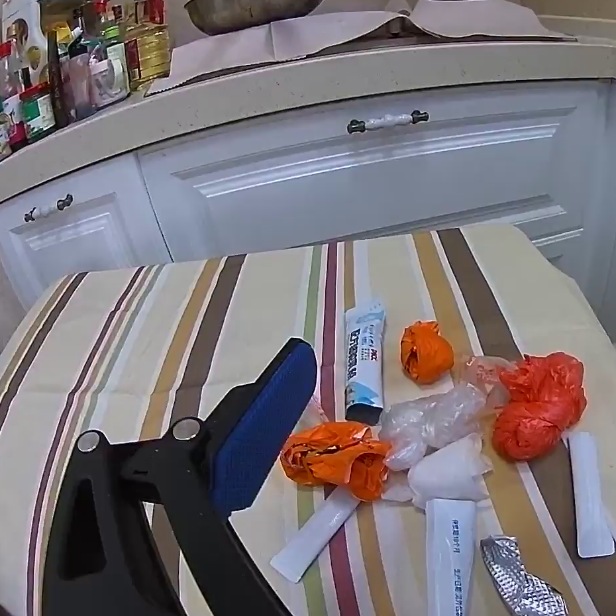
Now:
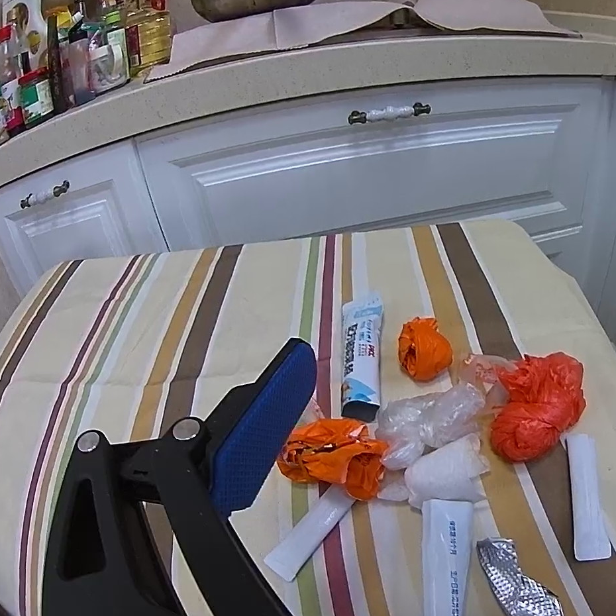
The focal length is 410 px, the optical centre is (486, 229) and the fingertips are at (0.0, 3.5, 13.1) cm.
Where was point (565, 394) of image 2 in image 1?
[566, 393]
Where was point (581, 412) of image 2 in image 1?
[582, 411]
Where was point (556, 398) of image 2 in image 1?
[557, 397]
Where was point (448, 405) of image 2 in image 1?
[449, 405]
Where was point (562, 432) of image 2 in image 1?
[563, 431]
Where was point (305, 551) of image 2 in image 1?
[311, 553]
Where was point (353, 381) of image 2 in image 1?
[356, 385]
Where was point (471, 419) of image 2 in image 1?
[473, 419]
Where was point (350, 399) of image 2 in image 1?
[353, 402]
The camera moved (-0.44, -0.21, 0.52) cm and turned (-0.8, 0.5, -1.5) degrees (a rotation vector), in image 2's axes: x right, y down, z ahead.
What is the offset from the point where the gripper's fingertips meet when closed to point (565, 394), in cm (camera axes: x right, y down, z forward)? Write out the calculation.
Same point in image 1: (566, 393)
Lens distortion: too large to triangulate
Depth ≈ 25.7 cm
Right of the camera ≈ 5.4 cm
Down from the camera ≈ 11.2 cm
Offset = (right, down, depth) - fingertips = (5.4, 11.2, 25.7) - (0.0, 3.5, 13.1) = (5.4, 7.7, 12.6) cm
Between the fingers? no
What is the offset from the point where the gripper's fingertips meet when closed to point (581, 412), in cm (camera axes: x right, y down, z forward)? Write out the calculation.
Same point in image 1: (582, 411)
Lens distortion: too large to triangulate
Depth ≈ 26.2 cm
Right of the camera ≈ 6.7 cm
Down from the camera ≈ 12.9 cm
Offset = (right, down, depth) - fingertips = (6.7, 12.9, 26.2) - (0.0, 3.5, 13.1) = (6.7, 9.4, 13.1) cm
Between the fingers? no
